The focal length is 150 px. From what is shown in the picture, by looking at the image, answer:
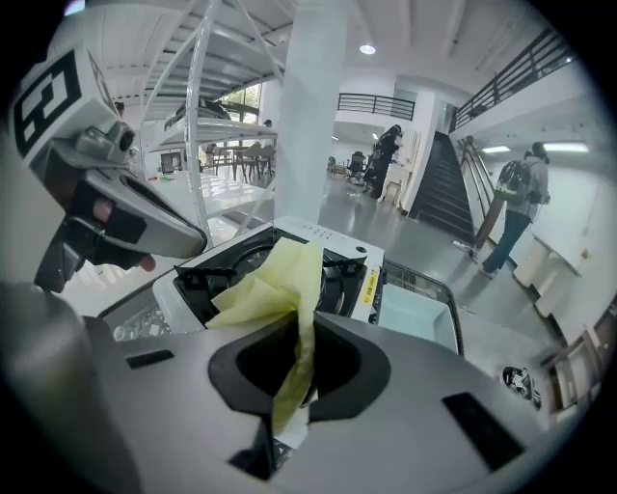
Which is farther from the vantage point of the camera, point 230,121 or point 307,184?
point 307,184

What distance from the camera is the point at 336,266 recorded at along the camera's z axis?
0.727 ft

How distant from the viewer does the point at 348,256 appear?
25.8cm

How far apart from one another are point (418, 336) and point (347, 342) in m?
0.267

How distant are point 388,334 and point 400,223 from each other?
2379 mm

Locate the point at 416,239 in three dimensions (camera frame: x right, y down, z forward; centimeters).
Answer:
(144.6, -1.5, 163.8)

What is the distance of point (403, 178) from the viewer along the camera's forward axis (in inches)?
90.73

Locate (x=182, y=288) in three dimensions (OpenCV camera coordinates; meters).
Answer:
(-0.160, 0.062, 0.149)

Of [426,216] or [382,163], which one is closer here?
[426,216]

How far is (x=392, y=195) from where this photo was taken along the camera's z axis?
8.728 feet

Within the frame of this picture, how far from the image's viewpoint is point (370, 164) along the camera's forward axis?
2.722m

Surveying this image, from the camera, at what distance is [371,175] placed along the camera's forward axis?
2.798 metres

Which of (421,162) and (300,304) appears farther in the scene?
(421,162)

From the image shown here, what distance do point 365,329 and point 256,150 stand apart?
341.6 centimetres

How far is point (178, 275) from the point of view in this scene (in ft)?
0.519

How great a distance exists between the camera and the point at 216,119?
1.398ft

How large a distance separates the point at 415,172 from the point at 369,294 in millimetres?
2646
